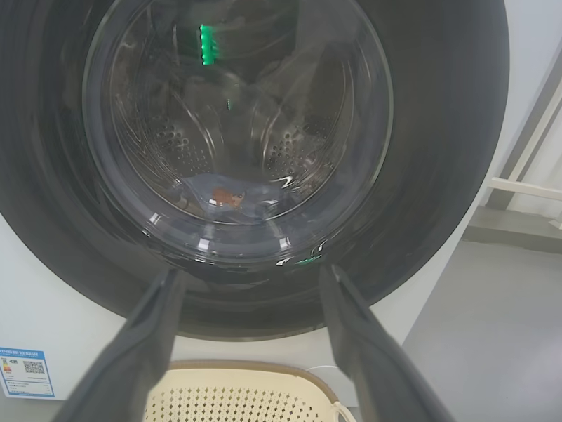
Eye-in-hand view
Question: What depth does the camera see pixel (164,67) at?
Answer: 32.3 cm from the camera.

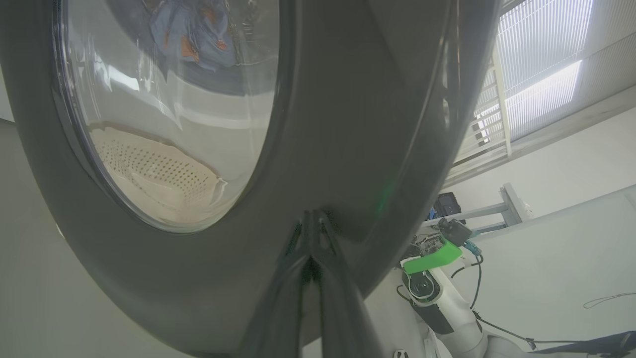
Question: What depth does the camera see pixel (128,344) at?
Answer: 44.6 cm from the camera.

